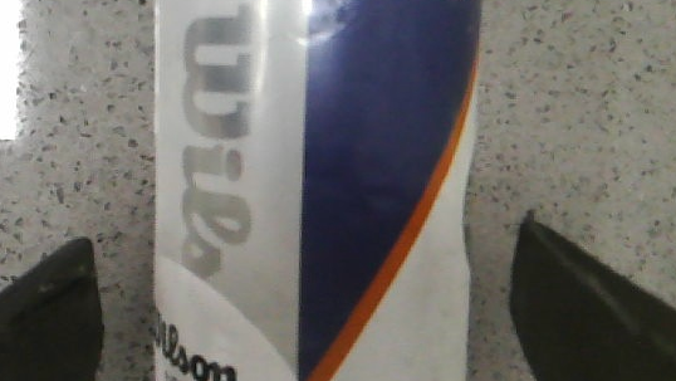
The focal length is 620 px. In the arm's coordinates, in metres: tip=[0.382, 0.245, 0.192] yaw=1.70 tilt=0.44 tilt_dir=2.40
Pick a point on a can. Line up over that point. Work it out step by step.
Can: at (312, 135)
Where the gripper would land: (310, 277)
Error right in the image ~ -0.002 m
Error up in the image ~ 0.028 m
Image right, in the arm's axes = (cos(yaw), sin(yaw)) = (cos(1.70), sin(1.70)) = (-0.129, 0.992)
Image up, in the arm's axes = (-sin(yaw), cos(yaw)) = (-0.992, -0.129)
Move = error right * image right + error up * image up = -0.002 * (-0.129, 0.992) + 0.028 * (-0.992, -0.129) = (-0.028, -0.006) m
Target = tip + move = (0.382, 0.245) + (-0.028, -0.006) = (0.354, 0.239) m
Distance to move = sqrt((-0.028)**2 + (-0.006)**2) = 0.029 m
Already lined up (within 0.02 m)? 0.029 >= 0.02, so no
